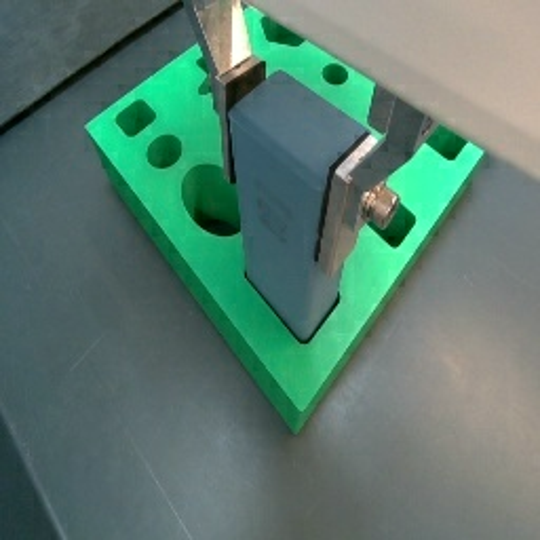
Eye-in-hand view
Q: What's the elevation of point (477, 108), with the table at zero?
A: 18.5 centimeters
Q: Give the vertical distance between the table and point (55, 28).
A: 3.3 centimeters
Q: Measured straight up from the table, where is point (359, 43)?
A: 18.4 centimeters
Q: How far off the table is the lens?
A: 22.7 centimeters
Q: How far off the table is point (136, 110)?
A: 4.7 centimeters
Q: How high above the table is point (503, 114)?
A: 18.6 centimeters
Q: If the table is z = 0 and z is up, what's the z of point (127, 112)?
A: 4.9 centimeters
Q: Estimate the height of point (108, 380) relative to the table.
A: 0.0 centimeters
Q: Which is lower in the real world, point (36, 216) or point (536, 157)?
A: point (36, 216)
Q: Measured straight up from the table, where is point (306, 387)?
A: 5.0 centimeters
